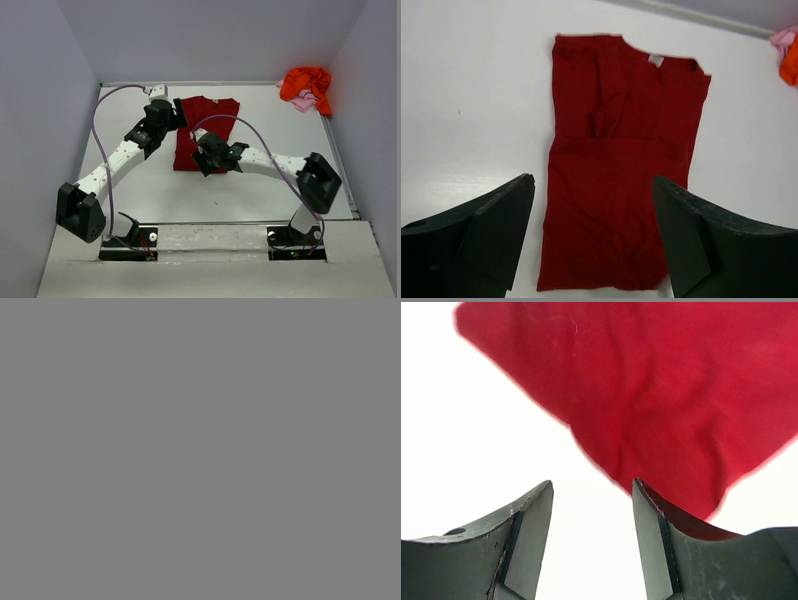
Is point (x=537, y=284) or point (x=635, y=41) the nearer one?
point (x=537, y=284)

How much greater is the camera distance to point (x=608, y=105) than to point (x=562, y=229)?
around 5.6 centimeters

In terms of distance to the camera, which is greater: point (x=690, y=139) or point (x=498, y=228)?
point (x=690, y=139)

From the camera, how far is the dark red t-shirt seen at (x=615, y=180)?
around 37.0 centimeters

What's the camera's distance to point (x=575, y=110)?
around 37.7 centimeters

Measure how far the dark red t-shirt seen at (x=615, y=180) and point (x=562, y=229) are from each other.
around 10.5 centimeters

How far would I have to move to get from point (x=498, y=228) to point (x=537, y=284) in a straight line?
around 25.7 centimeters

